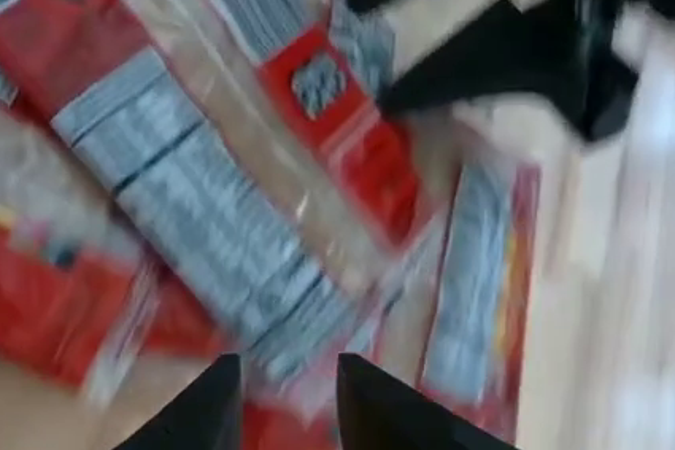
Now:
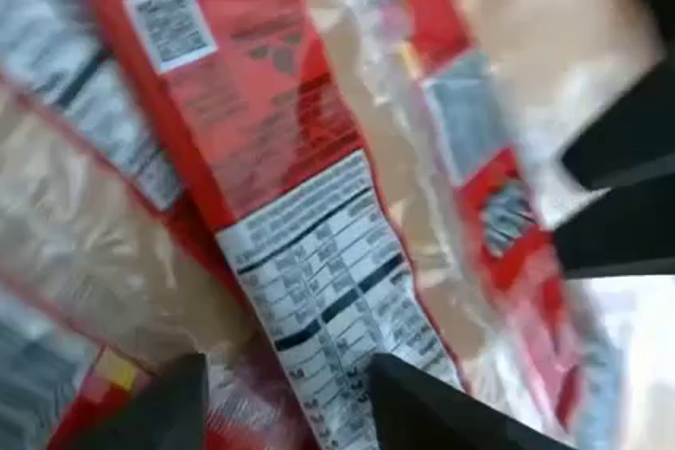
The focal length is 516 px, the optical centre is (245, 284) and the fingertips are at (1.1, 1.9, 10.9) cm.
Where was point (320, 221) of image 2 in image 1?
[127, 101]
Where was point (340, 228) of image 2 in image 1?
[146, 104]
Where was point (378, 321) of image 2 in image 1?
[194, 169]
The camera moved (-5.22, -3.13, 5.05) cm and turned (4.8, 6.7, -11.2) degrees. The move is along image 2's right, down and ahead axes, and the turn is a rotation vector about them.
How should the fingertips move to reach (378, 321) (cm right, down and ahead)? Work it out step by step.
Match in image 1: (194, 169)
Lens distortion: small
With the camera's turn undone = (194, 169) rotated by (-4.8, -6.7, 11.2) degrees = (153, 198)
Disparity in x = 153 − 378 = -225 px
Pixels from centre = 153 − 245 = -92 px
Depth = (focal length × move right − pixels from centre × move ahead) ÷ disparity = (516 × (-5.22) − (-92) × 5.05) ÷ (-225) = (-2693.52 − (-464.6)) ÷ (-225) = -2228.92 ÷ (-225) = 9.9 cm
Right of the camera = (x − centre x) × depth ÷ focal length = (378 − 245) × 9.9 ÷ 516 = 2.6 cm
Down from the camera = (y − centre y) × depth ÷ focal length = (321 − 284) × 9.9 ÷ 516 = 0.7 cm
From the fingertips = (right, down, depth) − fingertips = (2.6, 0.7, 9.9) − (1.1, 1.9, 10.9) = (1.5, -1.2, -1.0) cm
If I closed now, would that point be between the fingertips? maybe
